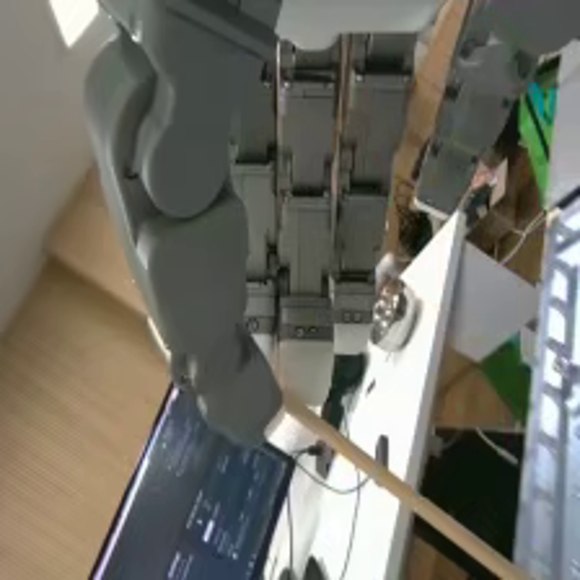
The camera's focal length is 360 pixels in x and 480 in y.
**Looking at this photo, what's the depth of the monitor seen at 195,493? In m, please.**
Roughly 0.78 meters.

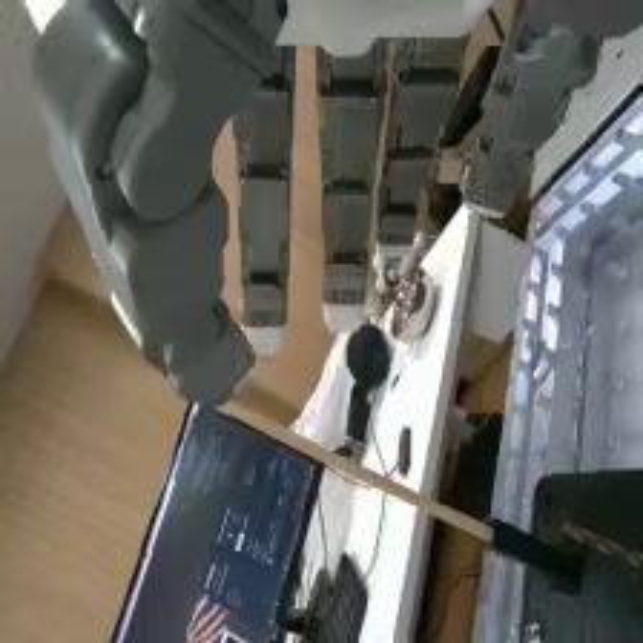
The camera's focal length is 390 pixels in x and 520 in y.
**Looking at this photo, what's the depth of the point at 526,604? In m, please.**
Roughly 0.20 meters.

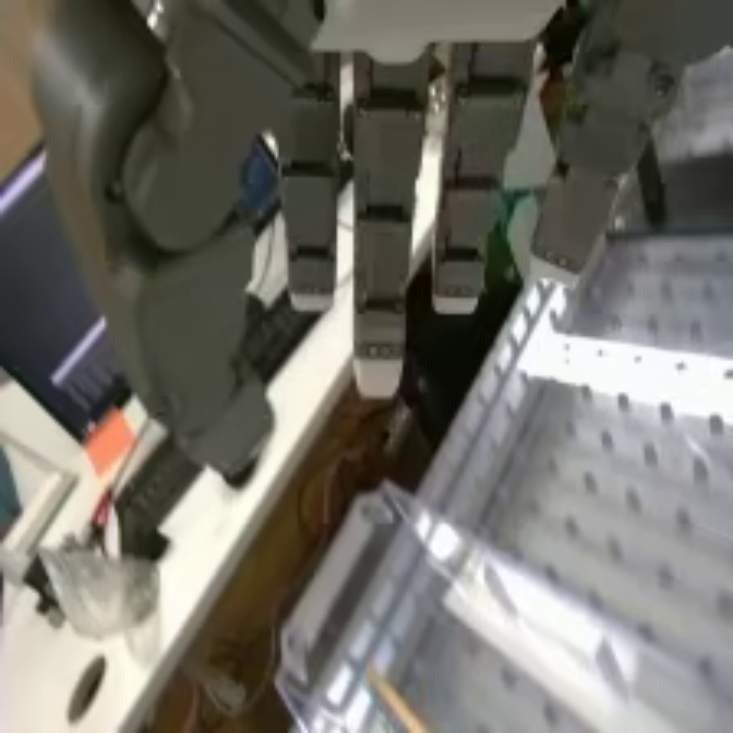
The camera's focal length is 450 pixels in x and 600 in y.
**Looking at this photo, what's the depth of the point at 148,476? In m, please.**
Roughly 0.77 meters.

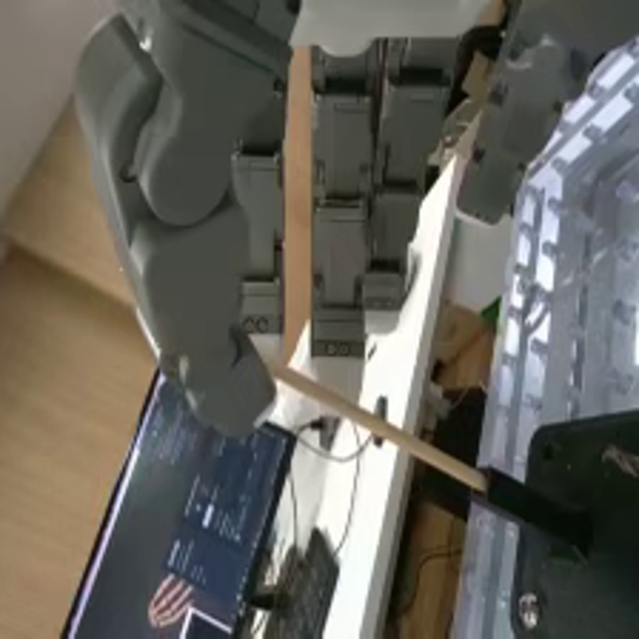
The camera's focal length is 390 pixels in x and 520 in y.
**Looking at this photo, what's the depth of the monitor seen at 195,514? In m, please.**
Roughly 0.80 meters.

